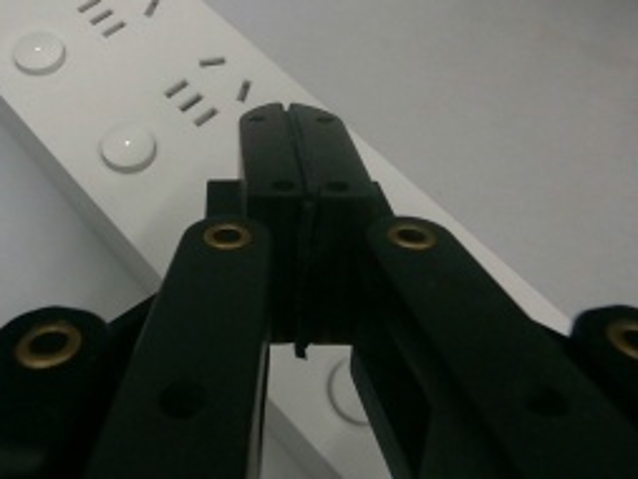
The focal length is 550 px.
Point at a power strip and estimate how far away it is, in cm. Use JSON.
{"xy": [122, 79], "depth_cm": 16.2}
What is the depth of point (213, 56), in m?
0.17
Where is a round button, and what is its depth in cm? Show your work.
Position in the image: (41, 49)
Edge pixels: (13, 54), (64, 54)
Size in the image = 64 - 13 = 51 px
Physical size ≈ 1.5 cm
Depth = focal length × physical size / size in the image = 550 × 1.5 / 51 = 16.2 cm
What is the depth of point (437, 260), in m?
0.06
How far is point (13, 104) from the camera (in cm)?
15.6
